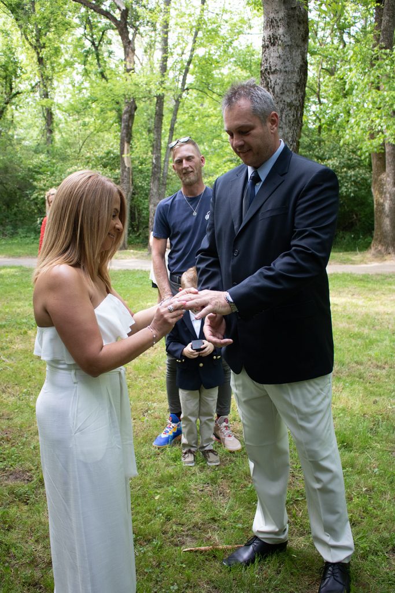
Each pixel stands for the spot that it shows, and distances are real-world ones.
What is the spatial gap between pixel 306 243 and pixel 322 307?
17.0 inches

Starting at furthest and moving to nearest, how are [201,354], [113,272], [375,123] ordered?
[113,272], [375,123], [201,354]

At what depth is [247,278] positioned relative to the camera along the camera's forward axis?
2.49 m

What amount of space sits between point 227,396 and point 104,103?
56.5 ft

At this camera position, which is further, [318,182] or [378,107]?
[378,107]

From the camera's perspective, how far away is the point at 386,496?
11.6 feet

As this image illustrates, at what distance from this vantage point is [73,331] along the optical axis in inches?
79.4

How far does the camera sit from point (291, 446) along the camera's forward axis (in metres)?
4.34

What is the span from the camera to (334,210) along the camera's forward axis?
2.47 meters

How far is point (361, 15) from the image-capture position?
19109 mm

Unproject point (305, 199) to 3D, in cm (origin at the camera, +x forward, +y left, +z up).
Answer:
(244, -54, 48)

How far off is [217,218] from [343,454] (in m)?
2.41

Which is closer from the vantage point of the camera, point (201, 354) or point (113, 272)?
point (201, 354)

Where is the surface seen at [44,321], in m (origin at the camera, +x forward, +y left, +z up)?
(2.09, 0.65, -0.10)

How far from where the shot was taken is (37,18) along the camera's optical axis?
2030 cm

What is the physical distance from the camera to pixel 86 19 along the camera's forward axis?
69.4 ft

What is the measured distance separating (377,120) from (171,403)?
34.3 ft

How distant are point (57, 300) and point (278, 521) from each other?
195 centimetres

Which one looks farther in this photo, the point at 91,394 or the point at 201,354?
the point at 201,354

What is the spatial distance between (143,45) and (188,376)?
25285 mm

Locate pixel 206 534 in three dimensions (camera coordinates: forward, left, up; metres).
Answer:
(3.28, -0.06, -1.58)

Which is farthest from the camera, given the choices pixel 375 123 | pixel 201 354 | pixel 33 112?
pixel 33 112

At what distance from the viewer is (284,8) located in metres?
3.87
